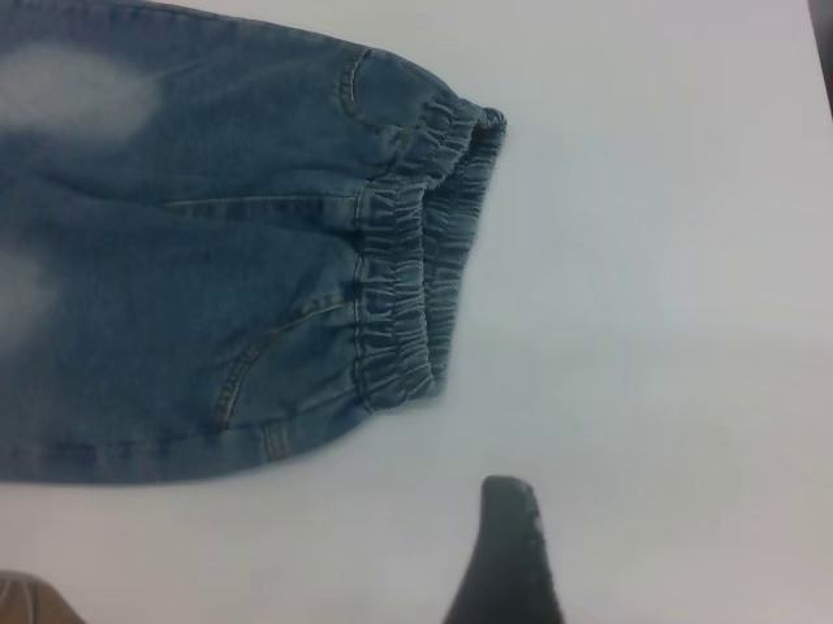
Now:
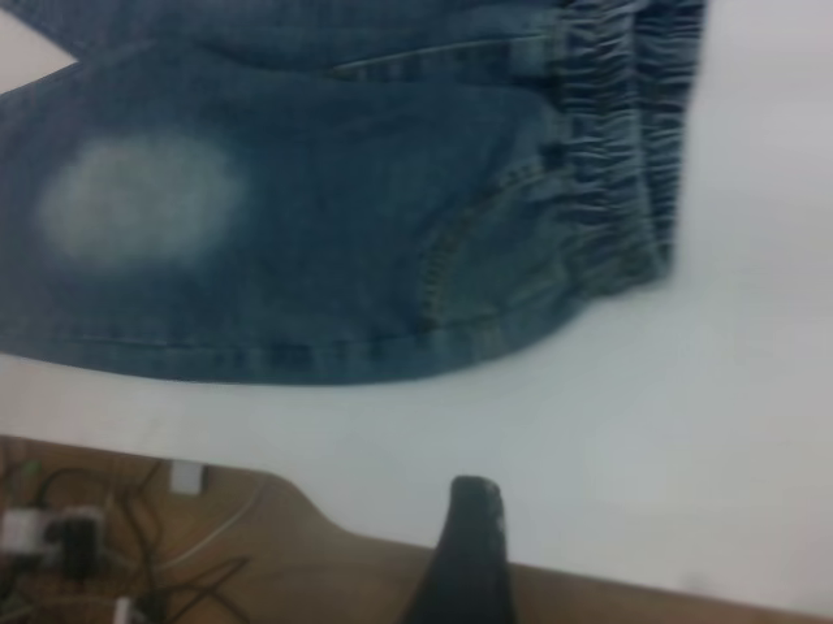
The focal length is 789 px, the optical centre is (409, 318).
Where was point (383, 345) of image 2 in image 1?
[172, 446]
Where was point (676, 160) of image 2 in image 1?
[452, 304]
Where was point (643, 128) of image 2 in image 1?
[427, 277]
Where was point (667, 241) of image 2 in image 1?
[440, 365]
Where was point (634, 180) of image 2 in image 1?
[416, 314]
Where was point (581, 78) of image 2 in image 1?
[379, 234]
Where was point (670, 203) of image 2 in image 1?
[445, 337]
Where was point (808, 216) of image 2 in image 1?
[554, 355]
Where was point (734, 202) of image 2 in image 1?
[497, 340]
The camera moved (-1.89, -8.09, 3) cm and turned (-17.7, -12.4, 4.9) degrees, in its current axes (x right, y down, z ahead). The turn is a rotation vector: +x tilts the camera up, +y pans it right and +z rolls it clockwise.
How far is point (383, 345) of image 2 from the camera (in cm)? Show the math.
Same point in image 1: (172, 446)
Lens distortion: small
Corrected for the turn = (172, 446) rotated by (17.7, 12.4, -4.9) degrees = (352, 211)
Shift in y = 211 − 345 = -134 px
Pixels from centre = 211 − 318 = -107 px
Depth = (focal length × move down − pixels from centre × move ahead) / shift = (789 × (-8.09) − (-107) × 3) / (-134) = (-6383.01 − (-321)) / (-134) = -6062.01 / (-134) = 45.2 cm
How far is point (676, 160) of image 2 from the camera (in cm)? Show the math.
Same point in image 1: (452, 304)
Lens distortion: small
Corrected for the turn = (452, 304) rotated by (17.7, 12.4, -4.9) degrees = (624, 33)
Shift in y = 33 − 160 = -127 px
Pixels from centre = 33 − 318 = -285 px
Depth = (focal length × move down − pixels from centre × move ahead) / shift = (789 × (-8.09) − (-285) × 3) / (-127) = (-6383.01 − (-855)) / (-127) = -5528.01 / (-127) = 43.5 cm
